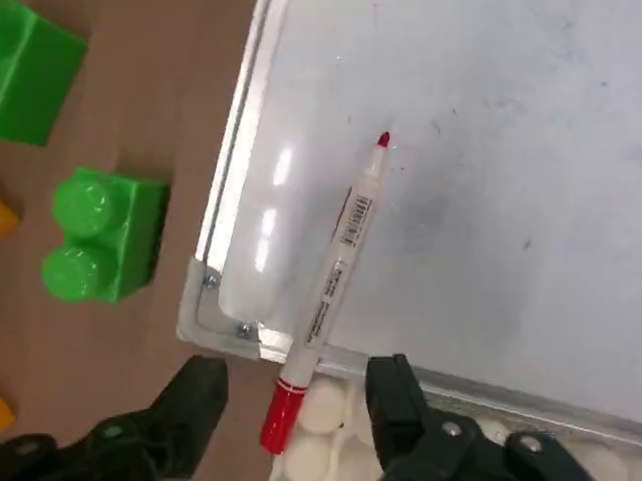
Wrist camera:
> How distant is the pen at (331,292) from the whiteboard at (482,199)?
[A] 37 centimeters [B] 9 centimeters [C] 18 centimeters [D] 74 centimeters
[B] 9 centimeters
> Is the pen more than 3.3 centimeters wide, edge to edge?
[A] Yes [B] No
[B] No
> Length of the pen?
[A] 12 centimeters [B] 17 centimeters
[B] 17 centimeters
